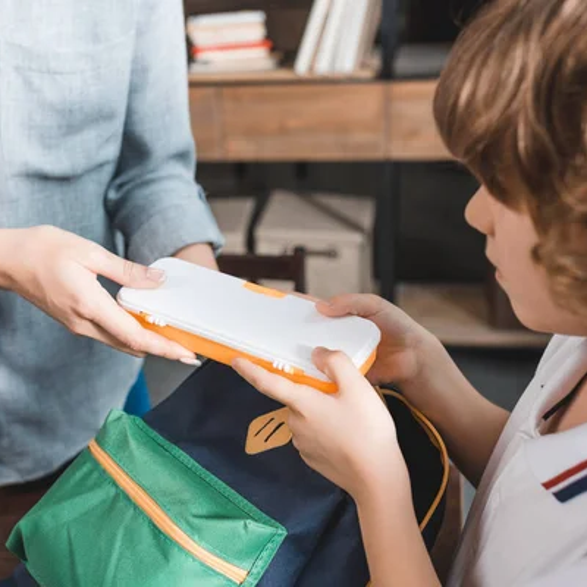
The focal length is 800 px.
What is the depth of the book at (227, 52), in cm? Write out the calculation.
Edge pixels: (192, 55), (271, 47)
Real size ≈ 22.0 cm
Apparent size = √((271 - 192)² + (55 - 47)²) = 79 px
Distance = focal length × real size / apparent size = 800 × 22.0 / 79 = 222.8 cm
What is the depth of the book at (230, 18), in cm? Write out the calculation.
Edge pixels: (186, 21), (265, 15)
Real size ≈ 21.5 cm
Apparent size = √((265 - 186)² + (21 - 15)²) = 79 px
Distance = focal length × real size / apparent size = 800 × 21.5 / 79 = 217.7 cm
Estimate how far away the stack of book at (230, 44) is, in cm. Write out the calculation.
Edge pixels: (188, 41), (271, 41)
Real size ≈ 22.6 cm
Apparent size = 271 - 188 = 83 px
Distance = focal length × real size / apparent size = 800 × 22.6 / 83 = 217.8 cm
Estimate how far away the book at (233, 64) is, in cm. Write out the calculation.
Edge pixels: (190, 68), (277, 61)
Real size ≈ 23.8 cm
Apparent size = √((277 - 190)² + (68 - 61)²) = 87 px
Distance = focal length × real size / apparent size = 800 × 23.8 / 87 = 218.9 cm
